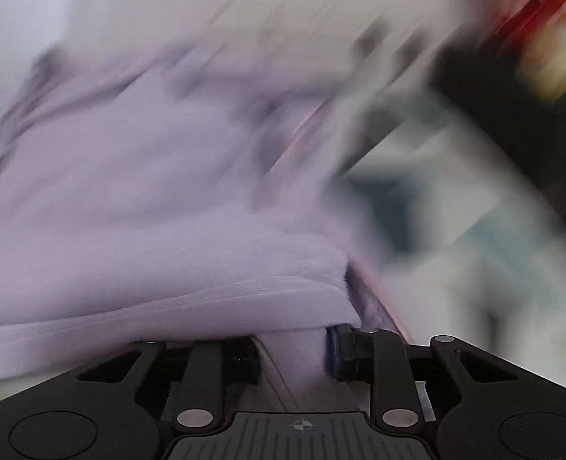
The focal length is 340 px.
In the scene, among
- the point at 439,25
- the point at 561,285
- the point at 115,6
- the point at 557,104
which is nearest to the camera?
the point at 561,285

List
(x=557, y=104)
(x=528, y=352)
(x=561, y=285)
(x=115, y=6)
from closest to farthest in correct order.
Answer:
(x=528, y=352)
(x=561, y=285)
(x=557, y=104)
(x=115, y=6)

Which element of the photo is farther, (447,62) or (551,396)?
(447,62)

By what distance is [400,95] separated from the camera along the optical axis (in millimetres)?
592

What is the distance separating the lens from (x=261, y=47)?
1.727ft

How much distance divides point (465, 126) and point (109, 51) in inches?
23.93

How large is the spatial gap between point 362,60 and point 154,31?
359 millimetres

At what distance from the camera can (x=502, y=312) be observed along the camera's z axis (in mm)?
231

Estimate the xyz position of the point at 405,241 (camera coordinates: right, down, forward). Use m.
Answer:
(0.101, 0.010, 0.279)

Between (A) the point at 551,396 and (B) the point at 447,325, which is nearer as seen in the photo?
(A) the point at 551,396

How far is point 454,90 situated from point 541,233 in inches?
12.54

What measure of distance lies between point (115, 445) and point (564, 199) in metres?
0.641

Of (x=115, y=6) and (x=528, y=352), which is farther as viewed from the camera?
(x=115, y=6)

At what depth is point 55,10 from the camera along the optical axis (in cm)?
41.0

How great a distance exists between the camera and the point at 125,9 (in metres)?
0.444

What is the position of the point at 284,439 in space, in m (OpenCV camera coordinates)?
(0.000, 0.035, 0.051)

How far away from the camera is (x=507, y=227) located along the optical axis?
1.057 feet

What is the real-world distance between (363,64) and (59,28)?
54.2 centimetres

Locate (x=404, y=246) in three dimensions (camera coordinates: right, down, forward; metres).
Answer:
(0.099, 0.013, 0.275)

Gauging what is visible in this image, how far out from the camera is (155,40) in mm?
489

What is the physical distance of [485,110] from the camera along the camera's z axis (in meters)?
0.460

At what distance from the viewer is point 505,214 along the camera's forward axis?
34.1 centimetres

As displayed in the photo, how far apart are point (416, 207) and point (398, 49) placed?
0.388 metres
